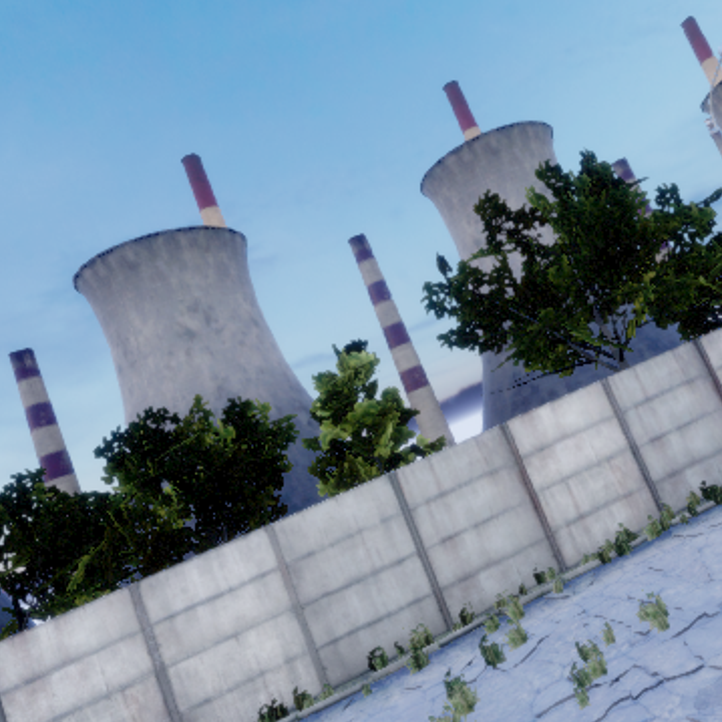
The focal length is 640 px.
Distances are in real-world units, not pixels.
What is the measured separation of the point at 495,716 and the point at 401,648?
524cm

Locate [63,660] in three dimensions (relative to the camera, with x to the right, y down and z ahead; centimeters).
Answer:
(-579, 600, 1479)

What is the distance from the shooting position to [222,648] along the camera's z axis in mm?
14801

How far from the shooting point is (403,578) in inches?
588

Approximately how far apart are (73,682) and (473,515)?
28.8ft

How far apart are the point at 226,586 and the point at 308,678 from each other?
2644 mm

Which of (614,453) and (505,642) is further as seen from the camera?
(614,453)

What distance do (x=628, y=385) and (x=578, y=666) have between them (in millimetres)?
7936

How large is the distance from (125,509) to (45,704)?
720 centimetres

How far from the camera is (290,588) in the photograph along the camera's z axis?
49.0 ft

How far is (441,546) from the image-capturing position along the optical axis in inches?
591

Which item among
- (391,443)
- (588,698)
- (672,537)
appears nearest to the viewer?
(588,698)

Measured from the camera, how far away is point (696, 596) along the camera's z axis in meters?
10.1

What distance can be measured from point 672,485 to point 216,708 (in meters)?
11.4

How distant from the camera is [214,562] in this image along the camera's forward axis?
1507 cm

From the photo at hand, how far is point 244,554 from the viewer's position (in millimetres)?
15090

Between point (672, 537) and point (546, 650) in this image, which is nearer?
point (546, 650)

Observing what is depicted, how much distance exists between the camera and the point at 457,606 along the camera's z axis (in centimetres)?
1487

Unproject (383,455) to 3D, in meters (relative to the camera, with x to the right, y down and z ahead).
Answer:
(0.90, 3.06, 21.53)

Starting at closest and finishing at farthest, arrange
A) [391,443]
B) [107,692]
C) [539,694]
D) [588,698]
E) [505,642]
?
[588,698], [539,694], [505,642], [107,692], [391,443]

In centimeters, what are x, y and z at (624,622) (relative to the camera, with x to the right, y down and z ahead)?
(447, 439, 1054)

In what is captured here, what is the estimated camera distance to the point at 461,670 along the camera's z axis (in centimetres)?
1212

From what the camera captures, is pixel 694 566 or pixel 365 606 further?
pixel 365 606
